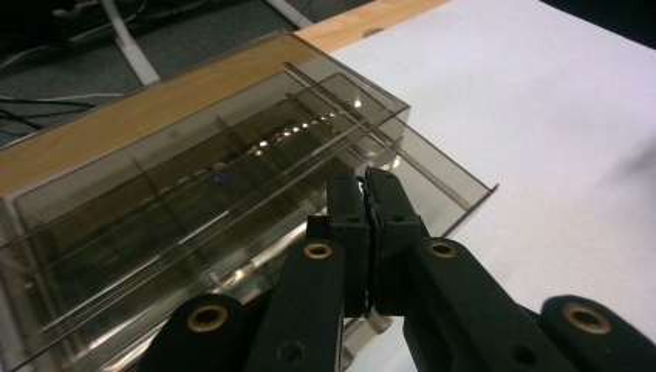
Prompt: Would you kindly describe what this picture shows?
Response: A black gripper is held in front of a transparent, smoky plastic container with dividers, resting on a table partly covered in white.

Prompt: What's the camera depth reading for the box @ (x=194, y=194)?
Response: 10.2 in.

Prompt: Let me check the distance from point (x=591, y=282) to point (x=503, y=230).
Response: 2.9 in or so.

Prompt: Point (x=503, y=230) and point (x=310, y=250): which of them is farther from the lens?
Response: It would be point (x=503, y=230).

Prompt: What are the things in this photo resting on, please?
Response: A wooden table with a white covering

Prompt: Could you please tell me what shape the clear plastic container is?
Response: It is rectangular.

